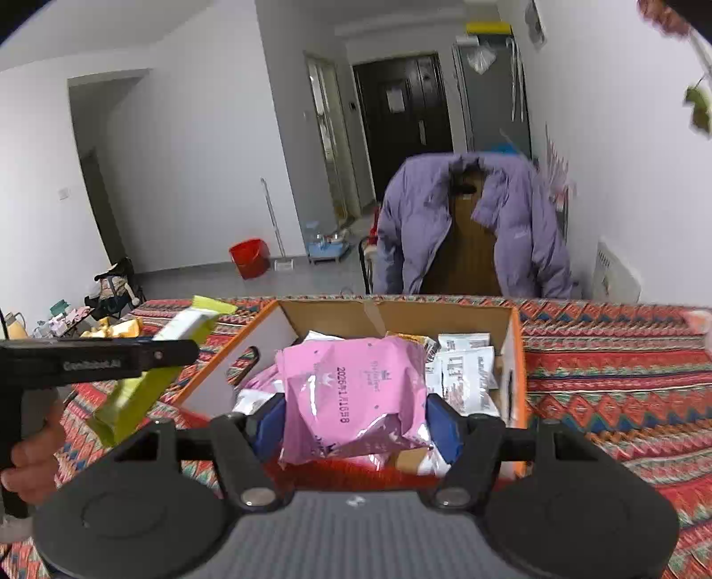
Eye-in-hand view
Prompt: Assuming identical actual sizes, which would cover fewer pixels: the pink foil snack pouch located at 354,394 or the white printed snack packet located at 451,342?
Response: the white printed snack packet

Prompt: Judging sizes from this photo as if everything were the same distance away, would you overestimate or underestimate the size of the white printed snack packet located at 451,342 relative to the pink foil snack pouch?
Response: underestimate

